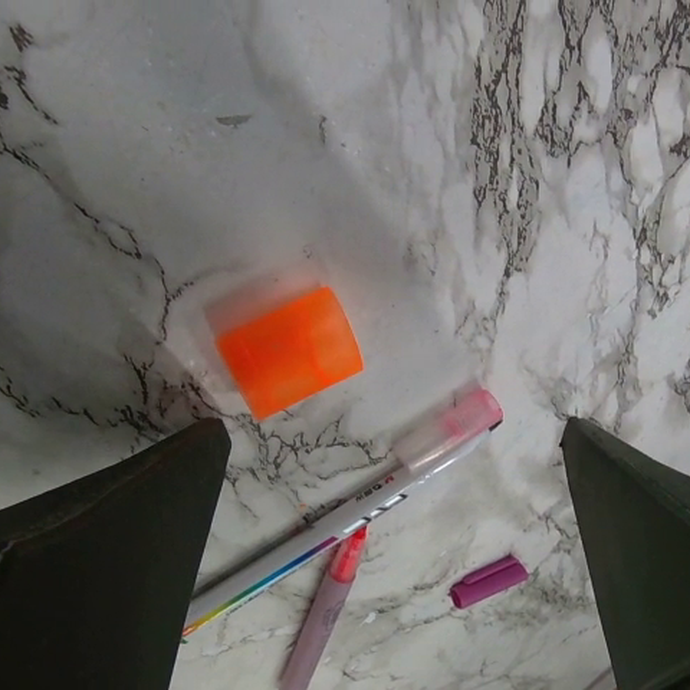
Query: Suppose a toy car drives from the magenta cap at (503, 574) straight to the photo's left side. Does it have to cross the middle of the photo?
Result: Yes.
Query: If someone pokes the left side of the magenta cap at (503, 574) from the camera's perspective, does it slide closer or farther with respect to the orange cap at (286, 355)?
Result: Farther.
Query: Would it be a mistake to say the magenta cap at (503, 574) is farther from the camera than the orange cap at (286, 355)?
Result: No.
